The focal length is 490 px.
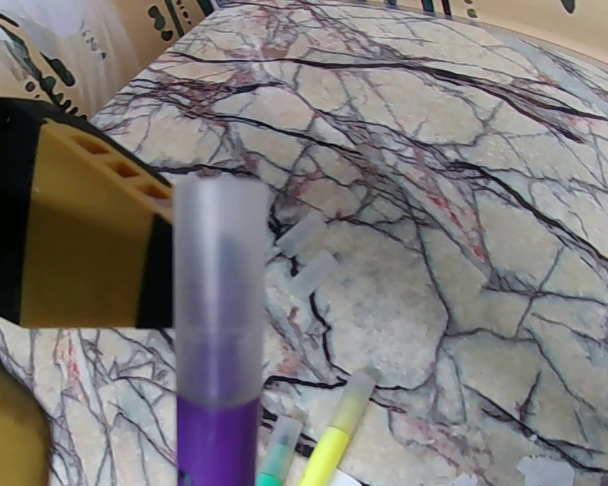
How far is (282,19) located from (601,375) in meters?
0.51

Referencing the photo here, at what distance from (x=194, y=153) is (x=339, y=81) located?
15.5 cm

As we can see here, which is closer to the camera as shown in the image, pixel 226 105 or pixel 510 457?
pixel 510 457

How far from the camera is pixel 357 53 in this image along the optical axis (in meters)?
0.47

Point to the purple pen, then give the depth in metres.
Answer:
(217, 471), 0.071 metres

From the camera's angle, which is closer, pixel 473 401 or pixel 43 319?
pixel 43 319

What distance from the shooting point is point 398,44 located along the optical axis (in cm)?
46.2

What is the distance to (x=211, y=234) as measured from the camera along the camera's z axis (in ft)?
0.23

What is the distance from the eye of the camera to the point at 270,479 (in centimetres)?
24.2

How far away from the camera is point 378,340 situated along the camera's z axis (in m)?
0.29

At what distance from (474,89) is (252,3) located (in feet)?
1.19

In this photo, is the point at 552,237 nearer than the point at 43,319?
No

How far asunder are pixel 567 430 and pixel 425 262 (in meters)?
0.14

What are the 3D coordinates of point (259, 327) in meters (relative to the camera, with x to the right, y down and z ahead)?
(-0.007, 0.013, 0.074)

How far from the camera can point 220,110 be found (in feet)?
1.55

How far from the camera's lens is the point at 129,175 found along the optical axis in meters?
0.12

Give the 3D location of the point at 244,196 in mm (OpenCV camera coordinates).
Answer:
(-9, -7, 72)

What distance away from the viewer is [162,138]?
47.4 centimetres
